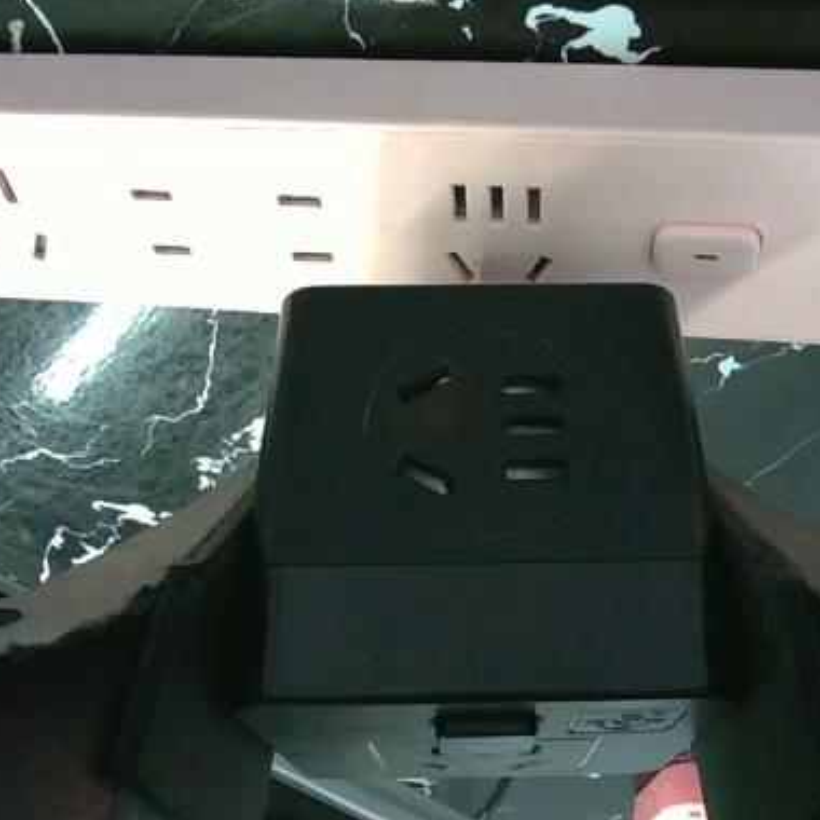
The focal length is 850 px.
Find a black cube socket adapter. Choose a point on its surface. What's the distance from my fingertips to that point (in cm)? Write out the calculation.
Where the fingertips would meet: at (481, 458), depth ≈ 14.9 cm
Black cube socket adapter: at (480, 501), depth ≈ 10.4 cm
Forward = object depth - fingertip depth = 10.4 - 14.9 = -4.5 cm
Right of the fingertips ≈ 0.0 cm
Down from the fingertips ≈ 0.0 cm
Distance = √(forward² + right² + down²) = √((-4.5)² + 0.0² + 0.0²) = 4.5 cm
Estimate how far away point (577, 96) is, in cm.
14.1
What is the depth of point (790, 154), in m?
0.13
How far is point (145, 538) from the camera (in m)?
0.10
